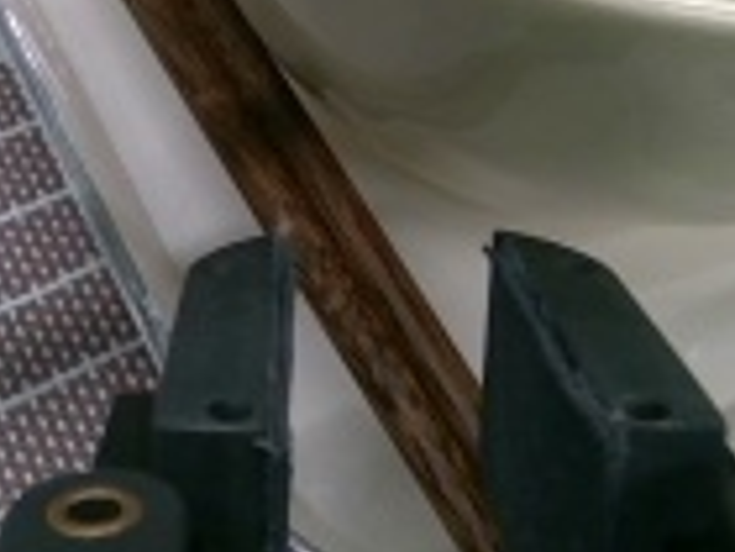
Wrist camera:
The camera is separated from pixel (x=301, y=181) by 4.7 in.
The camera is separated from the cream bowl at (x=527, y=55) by 3.8 in.
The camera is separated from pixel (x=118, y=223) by 5.8 in.
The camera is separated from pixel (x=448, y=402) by 4.1 in.
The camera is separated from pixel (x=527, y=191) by 4.5 in.
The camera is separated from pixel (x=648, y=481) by 2.8 in.
